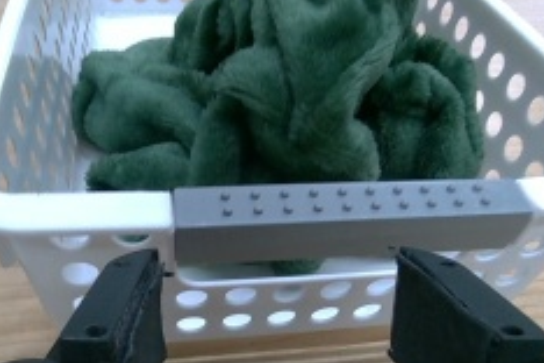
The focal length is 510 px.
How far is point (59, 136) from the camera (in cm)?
19.1
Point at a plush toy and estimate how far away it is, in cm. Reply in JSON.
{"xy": [296, 89], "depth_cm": 14.2}
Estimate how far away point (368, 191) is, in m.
0.110
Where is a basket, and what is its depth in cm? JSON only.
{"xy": [75, 224], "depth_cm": 10.5}
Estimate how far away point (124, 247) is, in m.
0.097
